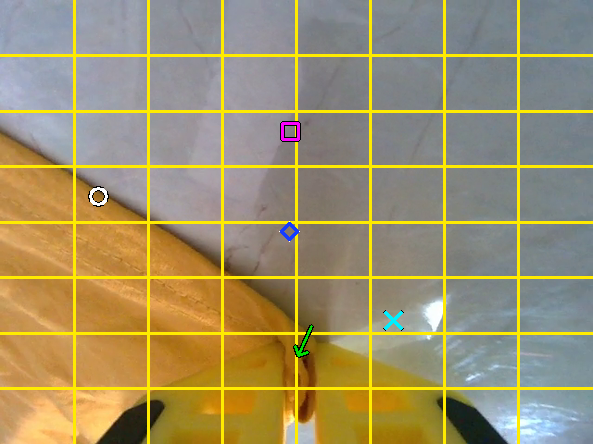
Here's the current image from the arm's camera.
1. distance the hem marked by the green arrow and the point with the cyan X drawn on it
2.1 centimeters
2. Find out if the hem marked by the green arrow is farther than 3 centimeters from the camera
Yes
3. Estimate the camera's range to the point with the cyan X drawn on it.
7.4 centimeters
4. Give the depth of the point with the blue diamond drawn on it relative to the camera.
6.6 centimeters
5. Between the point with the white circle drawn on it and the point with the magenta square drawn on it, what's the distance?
4.4 centimeters
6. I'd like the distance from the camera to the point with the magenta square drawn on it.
5.3 centimeters
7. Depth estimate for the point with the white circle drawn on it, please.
7.2 centimeters
